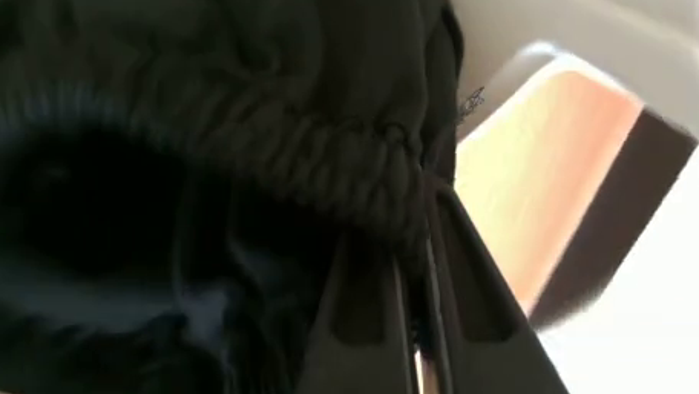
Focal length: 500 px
Work out which of point <652, 242> and point <577, 227> is closer to the camera. Tell me briefly.
Answer: Point <652, 242> is in front.
More than 50 in between the camera and point <676, 144>?
Answer: No.
Where along the depth axis is point <636, 229>, counting from the camera? (in inches) Roughly is fine. Tell me briefly.
Answer: Looks like 24 in.
Estimate the camera's range to point <667, 324>. (in inches) Roughly is fine. Tell me briefly.
Answer: It's roughly 21 in from the lens.
